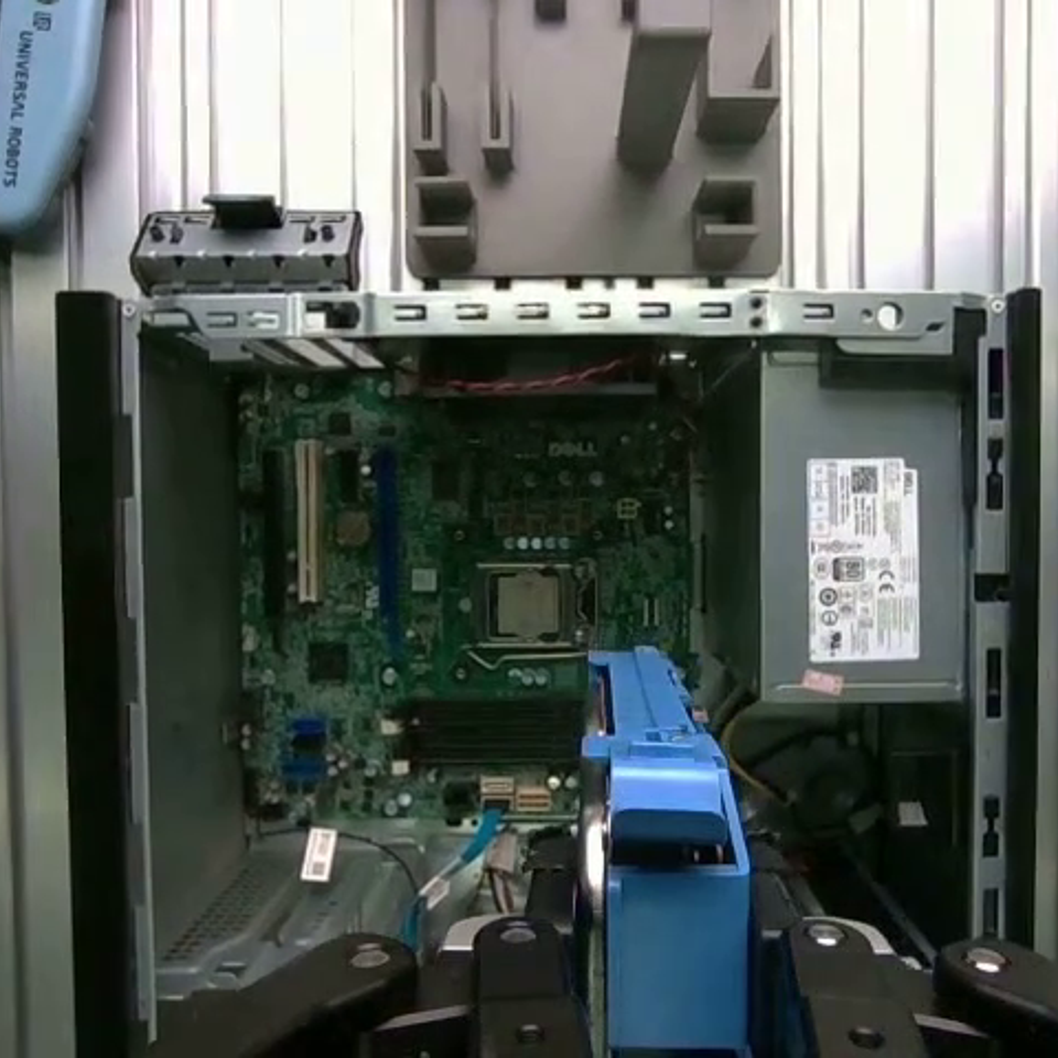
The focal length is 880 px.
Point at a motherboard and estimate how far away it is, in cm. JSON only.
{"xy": [444, 549], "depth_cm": 47.3}
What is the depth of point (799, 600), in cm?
33.3
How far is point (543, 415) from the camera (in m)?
0.468
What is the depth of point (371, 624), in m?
0.473
